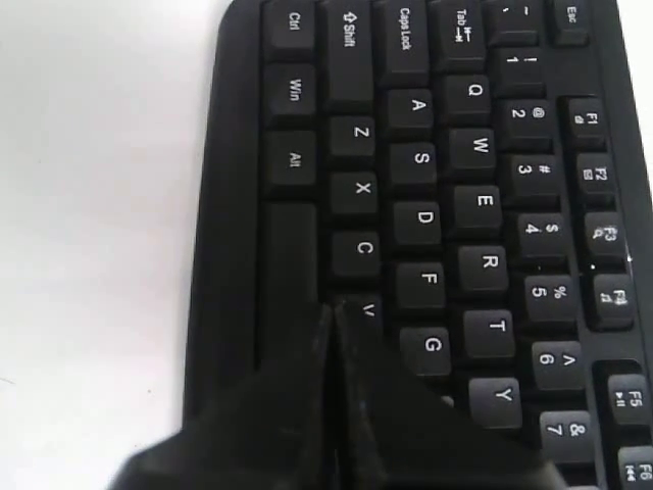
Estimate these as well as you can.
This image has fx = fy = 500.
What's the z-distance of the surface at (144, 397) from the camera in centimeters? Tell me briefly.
I'd say 15.6 centimeters.
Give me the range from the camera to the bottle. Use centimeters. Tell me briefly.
I can't find the bottle in this picture.
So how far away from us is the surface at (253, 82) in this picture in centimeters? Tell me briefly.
That's 16.7 centimeters.
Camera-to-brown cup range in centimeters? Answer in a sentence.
I can't answer that: there isn't a brown cup in the photo.
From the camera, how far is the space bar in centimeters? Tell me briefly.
Approximately 14.9 centimeters.
